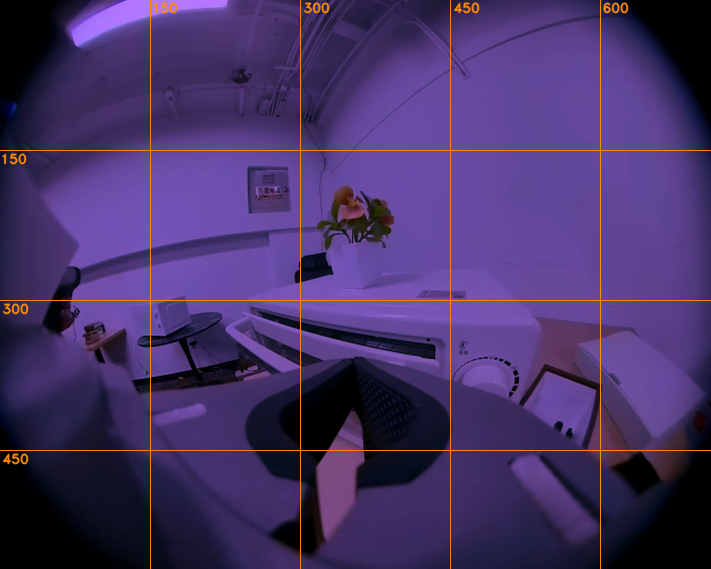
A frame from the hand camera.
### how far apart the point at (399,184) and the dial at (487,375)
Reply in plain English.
It comes to 47.5 inches.

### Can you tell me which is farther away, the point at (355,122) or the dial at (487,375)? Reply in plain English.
It would be the point at (355,122).

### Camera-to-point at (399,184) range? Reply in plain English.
Its depth is about 41.1 inches.

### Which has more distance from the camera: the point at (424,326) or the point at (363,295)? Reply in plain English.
The point at (363,295) is further away.

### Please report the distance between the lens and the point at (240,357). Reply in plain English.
Close to 56.0 inches.

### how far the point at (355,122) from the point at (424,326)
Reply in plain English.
I'd say 73.7 inches.

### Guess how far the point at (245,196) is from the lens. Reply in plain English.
Depth: 57.1 inches.

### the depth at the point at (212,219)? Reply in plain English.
The depth is 51.4 inches.

